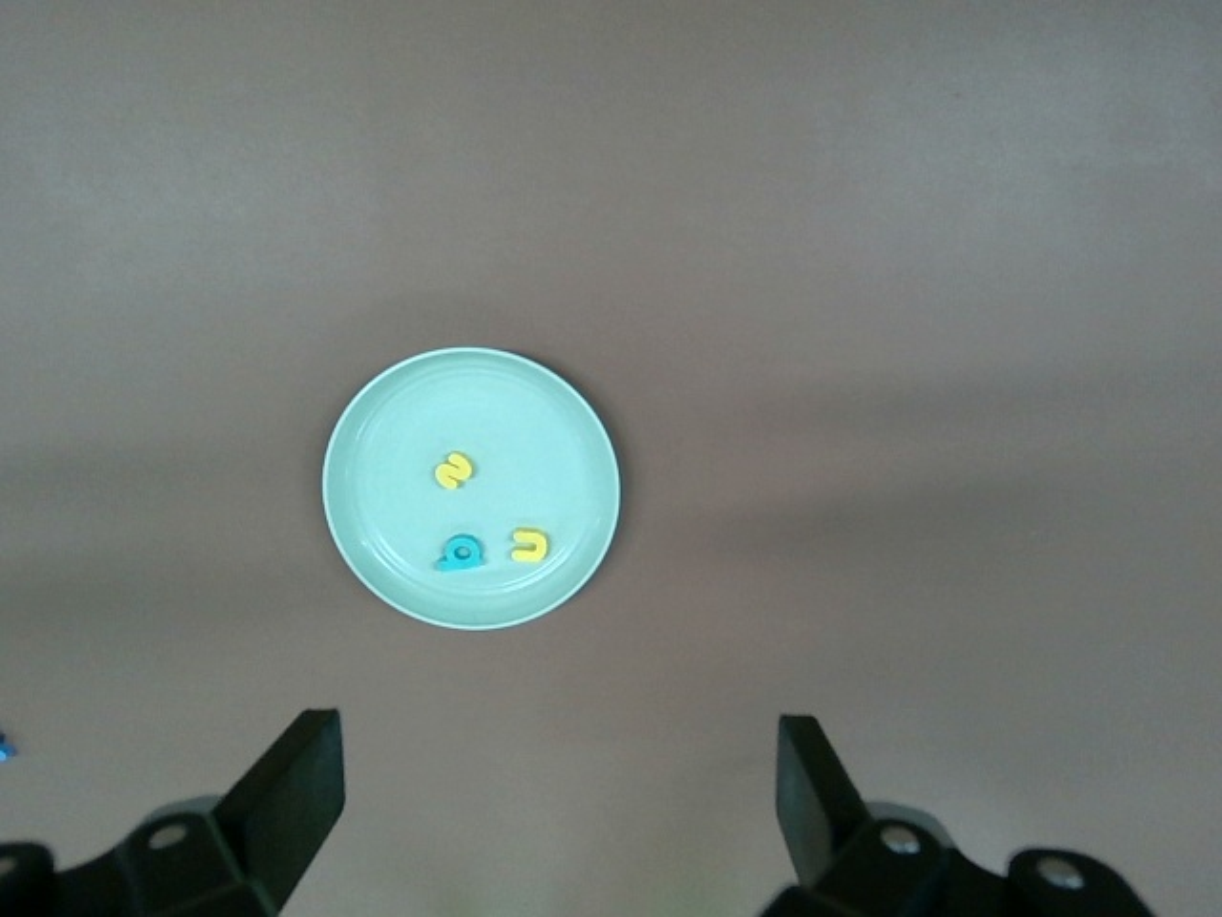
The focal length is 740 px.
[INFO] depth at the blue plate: 517 millimeters
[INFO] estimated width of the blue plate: 198 millimeters
